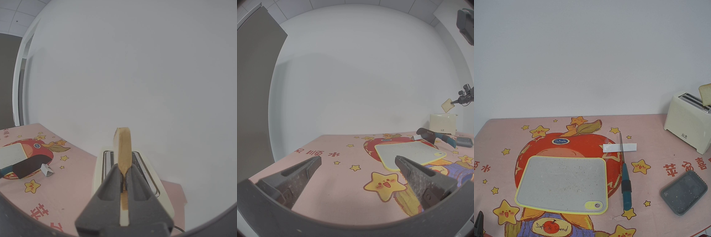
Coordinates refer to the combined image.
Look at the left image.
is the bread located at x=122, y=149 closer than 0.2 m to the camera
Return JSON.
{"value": true}
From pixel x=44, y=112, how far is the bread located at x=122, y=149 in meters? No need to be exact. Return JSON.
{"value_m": 0.88}
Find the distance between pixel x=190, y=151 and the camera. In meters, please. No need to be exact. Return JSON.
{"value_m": 0.26}
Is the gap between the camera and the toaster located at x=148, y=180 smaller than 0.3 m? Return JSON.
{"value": true}
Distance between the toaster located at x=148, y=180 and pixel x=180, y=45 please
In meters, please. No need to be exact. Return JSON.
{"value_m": 0.41}
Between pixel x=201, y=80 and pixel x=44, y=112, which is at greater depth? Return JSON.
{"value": "pixel x=44, y=112"}
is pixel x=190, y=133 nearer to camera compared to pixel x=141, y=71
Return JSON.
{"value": true}
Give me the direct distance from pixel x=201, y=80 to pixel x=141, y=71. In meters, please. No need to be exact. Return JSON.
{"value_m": 0.21}
